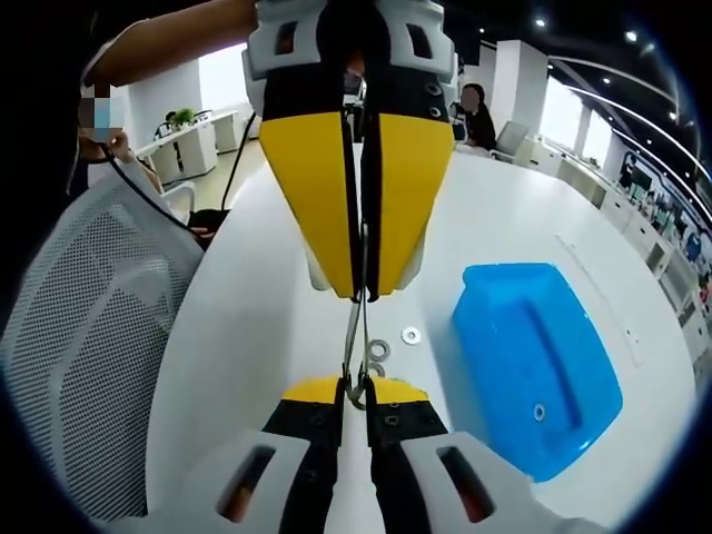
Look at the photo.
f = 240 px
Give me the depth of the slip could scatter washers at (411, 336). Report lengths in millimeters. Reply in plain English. Along the camera's viewing axis, the slip could scatter washers at (411, 336) is 185 mm out.
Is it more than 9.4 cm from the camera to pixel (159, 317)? yep
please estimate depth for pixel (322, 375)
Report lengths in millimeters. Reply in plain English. The camera sees pixel (322, 375) at a depth of 159 mm.
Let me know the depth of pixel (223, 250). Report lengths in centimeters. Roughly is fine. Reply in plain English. Relative to the camera, pixel (223, 250) sits at a depth of 25 cm.
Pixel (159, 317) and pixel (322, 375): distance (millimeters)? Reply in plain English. Measured point to point, pixel (159, 317) and pixel (322, 375) are 183 mm apart.
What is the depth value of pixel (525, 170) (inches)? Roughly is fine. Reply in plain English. The distance from the camera to pixel (525, 170) is 25 in.
